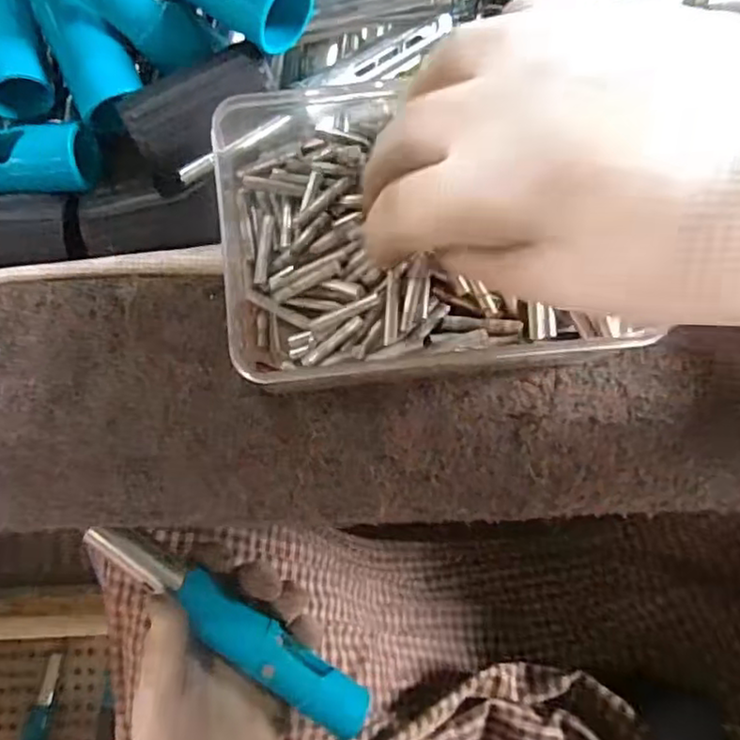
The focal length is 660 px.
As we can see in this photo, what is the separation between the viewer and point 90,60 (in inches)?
9.94

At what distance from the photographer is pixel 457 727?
440mm

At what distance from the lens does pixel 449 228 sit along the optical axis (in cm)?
18.7

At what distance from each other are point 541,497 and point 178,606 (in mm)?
192

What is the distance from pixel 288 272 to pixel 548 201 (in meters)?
0.111

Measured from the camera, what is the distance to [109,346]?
0.262 meters

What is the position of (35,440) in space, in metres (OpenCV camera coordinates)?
(-0.141, 0.030, 0.260)

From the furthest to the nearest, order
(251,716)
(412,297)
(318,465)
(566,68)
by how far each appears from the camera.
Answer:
1. (251,716)
2. (318,465)
3. (412,297)
4. (566,68)

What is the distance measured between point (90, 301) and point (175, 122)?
0.081m

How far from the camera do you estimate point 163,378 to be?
262 mm

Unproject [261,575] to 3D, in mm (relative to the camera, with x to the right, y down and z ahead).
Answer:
(-61, 111, 358)

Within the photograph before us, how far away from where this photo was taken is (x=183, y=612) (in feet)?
1.121

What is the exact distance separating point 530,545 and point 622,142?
0.472 meters

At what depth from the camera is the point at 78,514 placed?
278 millimetres

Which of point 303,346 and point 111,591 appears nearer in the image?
point 303,346

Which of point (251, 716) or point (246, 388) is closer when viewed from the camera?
point (246, 388)

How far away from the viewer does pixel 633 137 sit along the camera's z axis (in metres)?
0.160

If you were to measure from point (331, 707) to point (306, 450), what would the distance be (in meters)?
0.175

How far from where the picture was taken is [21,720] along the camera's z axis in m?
0.750

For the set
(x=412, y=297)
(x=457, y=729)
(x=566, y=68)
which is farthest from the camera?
(x=457, y=729)

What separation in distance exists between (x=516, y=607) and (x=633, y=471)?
0.308m

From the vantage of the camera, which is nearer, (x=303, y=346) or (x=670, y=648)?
(x=303, y=346)

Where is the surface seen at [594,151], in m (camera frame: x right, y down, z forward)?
(0.051, -0.051, 0.162)
